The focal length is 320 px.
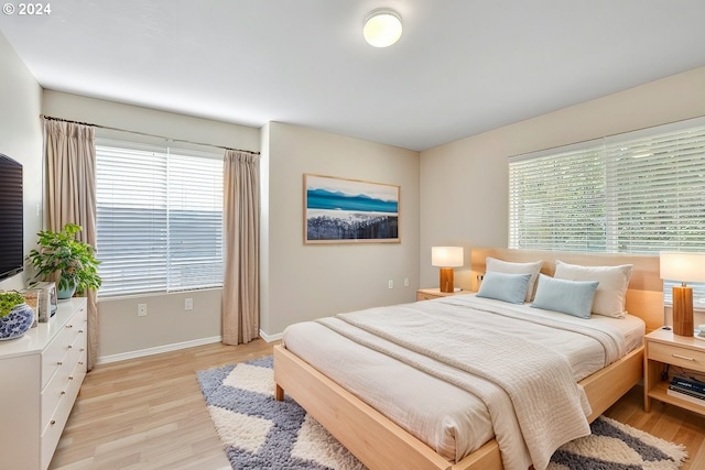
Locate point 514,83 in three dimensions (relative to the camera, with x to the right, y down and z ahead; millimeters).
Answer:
(1408, -1317, 2762)

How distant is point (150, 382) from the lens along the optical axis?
2.79 m

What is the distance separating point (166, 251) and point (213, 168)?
1.08 metres

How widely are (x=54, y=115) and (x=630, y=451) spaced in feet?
16.8

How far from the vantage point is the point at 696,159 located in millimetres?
2539

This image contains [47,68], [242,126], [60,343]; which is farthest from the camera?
[242,126]

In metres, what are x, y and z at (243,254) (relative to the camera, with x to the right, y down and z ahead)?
(-1.30, 0.24, 3.83)

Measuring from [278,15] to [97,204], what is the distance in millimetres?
2615

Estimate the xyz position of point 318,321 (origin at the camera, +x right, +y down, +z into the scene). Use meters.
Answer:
(-0.27, 0.70, 2.56)

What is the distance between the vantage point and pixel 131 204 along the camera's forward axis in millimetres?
3326

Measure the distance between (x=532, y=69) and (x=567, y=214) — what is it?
1564mm

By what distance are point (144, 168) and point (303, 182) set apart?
171 centimetres

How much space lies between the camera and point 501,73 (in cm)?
260

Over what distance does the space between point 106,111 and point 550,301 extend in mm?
4584

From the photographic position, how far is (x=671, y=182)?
2.65 m

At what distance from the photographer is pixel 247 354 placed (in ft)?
11.2

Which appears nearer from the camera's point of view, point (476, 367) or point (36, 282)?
point (476, 367)

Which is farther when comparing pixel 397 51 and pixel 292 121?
pixel 292 121

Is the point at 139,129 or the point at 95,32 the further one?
the point at 139,129

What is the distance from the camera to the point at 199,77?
8.80ft

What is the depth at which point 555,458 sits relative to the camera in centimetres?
182

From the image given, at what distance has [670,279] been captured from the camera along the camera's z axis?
230 cm

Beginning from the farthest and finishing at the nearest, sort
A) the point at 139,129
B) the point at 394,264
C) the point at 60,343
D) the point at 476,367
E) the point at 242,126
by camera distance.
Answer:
1. the point at 394,264
2. the point at 242,126
3. the point at 139,129
4. the point at 60,343
5. the point at 476,367
